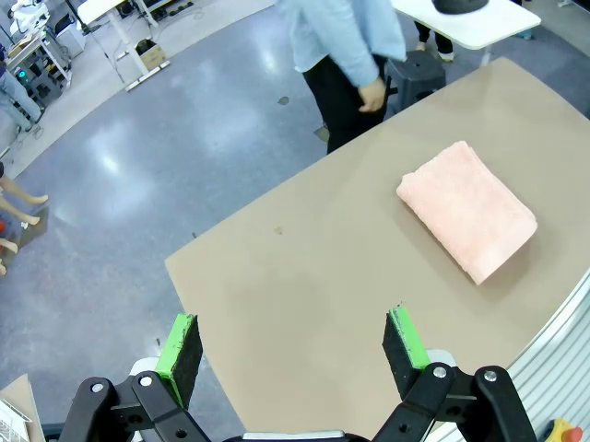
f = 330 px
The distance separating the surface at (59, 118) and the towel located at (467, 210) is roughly 3.82 metres.
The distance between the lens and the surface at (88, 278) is 1.77 metres.
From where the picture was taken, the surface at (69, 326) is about 1.64 metres away.
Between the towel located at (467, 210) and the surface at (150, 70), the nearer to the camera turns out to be the towel located at (467, 210).
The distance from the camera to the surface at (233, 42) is 2.71 metres.
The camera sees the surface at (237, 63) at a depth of 2.50 metres.
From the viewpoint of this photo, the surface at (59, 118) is 2.84 metres away.
